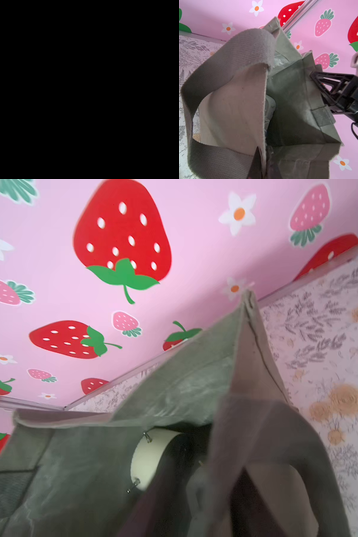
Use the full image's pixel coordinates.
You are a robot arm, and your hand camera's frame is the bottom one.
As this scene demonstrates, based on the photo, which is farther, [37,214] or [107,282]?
[107,282]

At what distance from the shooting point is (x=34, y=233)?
352mm

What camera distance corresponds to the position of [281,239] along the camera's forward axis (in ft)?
1.101

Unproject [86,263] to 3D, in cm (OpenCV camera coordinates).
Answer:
(-17.1, -16.7, 39.7)

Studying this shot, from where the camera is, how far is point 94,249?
0.374m

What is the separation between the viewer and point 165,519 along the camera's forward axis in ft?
0.208

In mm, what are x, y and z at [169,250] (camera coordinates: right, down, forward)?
(-14, -185, 373)

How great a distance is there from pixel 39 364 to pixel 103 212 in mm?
522

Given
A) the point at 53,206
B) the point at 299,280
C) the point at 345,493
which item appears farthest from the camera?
the point at 299,280

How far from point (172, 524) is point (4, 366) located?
0.814 m

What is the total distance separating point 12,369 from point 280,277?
0.813 metres

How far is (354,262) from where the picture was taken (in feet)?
1.121

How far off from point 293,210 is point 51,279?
0.455 meters

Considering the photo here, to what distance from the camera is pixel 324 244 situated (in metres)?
0.349

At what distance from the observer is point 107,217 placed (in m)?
0.331

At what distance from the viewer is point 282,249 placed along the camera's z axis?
0.353 m

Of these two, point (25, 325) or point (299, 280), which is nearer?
point (299, 280)
